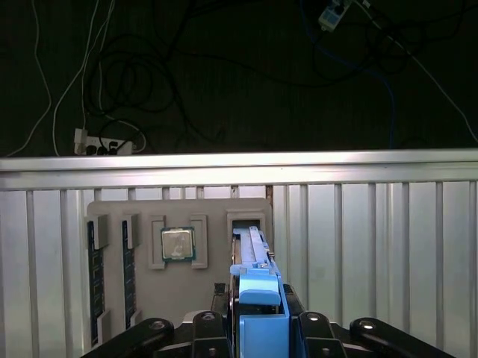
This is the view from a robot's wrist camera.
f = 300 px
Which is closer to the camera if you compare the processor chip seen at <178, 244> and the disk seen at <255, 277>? disk
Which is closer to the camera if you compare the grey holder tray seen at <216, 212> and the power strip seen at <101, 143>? grey holder tray
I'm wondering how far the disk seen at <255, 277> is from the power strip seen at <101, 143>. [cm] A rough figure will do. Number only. 117
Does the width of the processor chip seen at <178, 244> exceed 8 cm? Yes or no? No.
